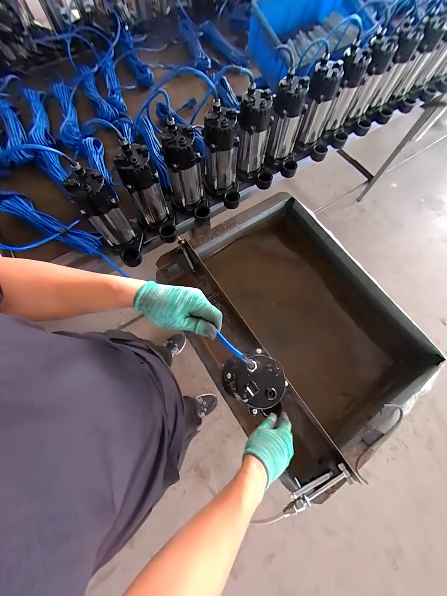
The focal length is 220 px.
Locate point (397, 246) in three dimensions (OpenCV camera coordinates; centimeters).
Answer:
(135.5, -39.8, 168.0)

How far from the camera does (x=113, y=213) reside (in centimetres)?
57.3

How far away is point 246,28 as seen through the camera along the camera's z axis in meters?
1.010

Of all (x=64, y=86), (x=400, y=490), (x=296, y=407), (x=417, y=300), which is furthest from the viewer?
(x=417, y=300)

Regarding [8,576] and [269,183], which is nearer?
[8,576]

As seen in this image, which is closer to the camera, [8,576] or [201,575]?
[8,576]

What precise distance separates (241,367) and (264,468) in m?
0.189

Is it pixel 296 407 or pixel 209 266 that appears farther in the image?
pixel 209 266

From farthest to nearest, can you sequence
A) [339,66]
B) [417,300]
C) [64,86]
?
[417,300]
[64,86]
[339,66]

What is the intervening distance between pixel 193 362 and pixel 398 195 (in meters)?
2.222

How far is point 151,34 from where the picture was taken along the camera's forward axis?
48.25 inches

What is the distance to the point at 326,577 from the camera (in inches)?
43.14

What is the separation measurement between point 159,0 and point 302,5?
797 millimetres

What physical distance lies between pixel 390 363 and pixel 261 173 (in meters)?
0.801

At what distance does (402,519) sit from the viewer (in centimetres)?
118.8

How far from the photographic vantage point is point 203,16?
46.28 inches

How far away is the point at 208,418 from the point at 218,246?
1.031 m

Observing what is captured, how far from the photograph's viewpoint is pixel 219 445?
121.5 centimetres

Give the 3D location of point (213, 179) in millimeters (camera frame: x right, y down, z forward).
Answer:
(-36, -418, 759)

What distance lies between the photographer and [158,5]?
1122mm

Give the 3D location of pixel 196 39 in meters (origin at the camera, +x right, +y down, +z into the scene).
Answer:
(-0.135, -1.274, 1.065)

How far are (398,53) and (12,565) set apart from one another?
141.6 centimetres

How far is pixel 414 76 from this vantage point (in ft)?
2.942
